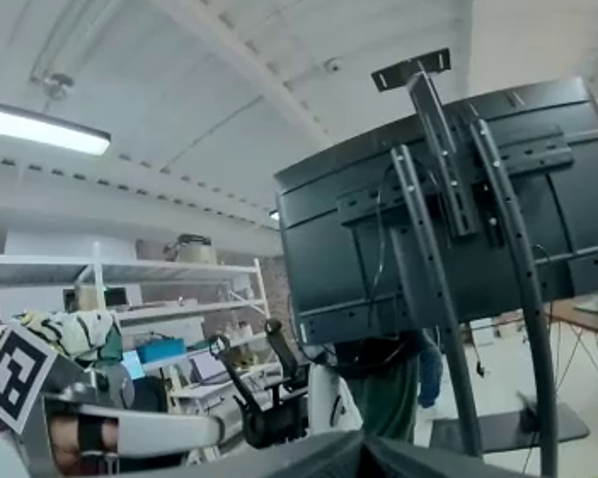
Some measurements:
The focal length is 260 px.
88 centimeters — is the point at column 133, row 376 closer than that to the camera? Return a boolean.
false
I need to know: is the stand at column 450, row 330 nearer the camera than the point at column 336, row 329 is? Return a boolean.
true
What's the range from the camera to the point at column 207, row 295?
343.9 centimeters
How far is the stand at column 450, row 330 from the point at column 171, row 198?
354.0 centimeters
